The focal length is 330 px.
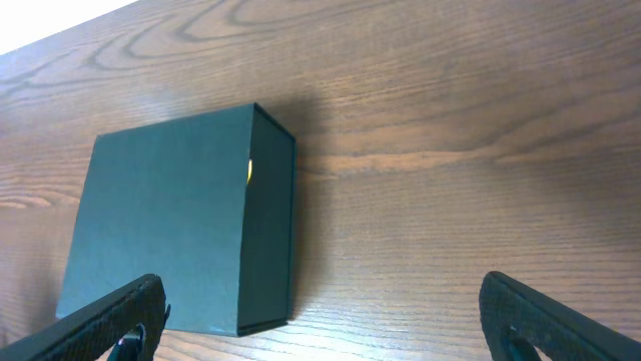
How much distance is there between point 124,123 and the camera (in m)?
0.47

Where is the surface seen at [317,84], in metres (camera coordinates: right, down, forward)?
(0.001, -0.103, 0.357)

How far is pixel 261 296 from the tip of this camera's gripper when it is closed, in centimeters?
17.8

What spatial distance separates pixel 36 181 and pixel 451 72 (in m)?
0.62

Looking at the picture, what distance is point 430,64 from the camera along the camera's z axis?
1.029 ft

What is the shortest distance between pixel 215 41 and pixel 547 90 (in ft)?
1.28

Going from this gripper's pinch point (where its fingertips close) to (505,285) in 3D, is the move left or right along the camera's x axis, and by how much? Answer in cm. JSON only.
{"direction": "right", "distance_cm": 4.9}

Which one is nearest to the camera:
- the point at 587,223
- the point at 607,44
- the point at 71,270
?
the point at 587,223

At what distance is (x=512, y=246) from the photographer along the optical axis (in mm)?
247

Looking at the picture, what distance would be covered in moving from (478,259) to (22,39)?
0.91m

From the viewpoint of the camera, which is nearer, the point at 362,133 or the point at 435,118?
the point at 435,118

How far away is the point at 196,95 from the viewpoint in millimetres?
426

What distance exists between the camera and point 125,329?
3.03 inches

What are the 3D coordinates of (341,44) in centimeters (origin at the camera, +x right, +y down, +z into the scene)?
(2.6, -14.9, 36.0)

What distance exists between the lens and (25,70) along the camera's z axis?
0.63 metres

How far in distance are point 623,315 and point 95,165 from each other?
45.8cm

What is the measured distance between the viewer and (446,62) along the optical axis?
0.31m

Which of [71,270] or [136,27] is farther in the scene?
[136,27]

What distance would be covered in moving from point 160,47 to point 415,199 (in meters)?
0.43

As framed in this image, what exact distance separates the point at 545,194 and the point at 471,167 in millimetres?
56

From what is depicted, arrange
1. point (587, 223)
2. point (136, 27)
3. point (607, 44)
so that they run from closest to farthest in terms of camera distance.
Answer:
point (587, 223), point (607, 44), point (136, 27)

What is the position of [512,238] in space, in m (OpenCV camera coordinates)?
(0.150, 0.046, 0.248)

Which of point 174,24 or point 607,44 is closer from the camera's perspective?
point 607,44

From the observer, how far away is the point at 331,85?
350 mm

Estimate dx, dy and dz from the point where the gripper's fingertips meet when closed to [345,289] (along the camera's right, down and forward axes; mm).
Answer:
(24, 62, 191)

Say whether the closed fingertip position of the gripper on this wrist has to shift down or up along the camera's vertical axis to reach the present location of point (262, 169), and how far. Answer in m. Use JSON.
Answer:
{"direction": "up", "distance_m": 0.042}

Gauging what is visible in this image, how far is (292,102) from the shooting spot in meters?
0.36
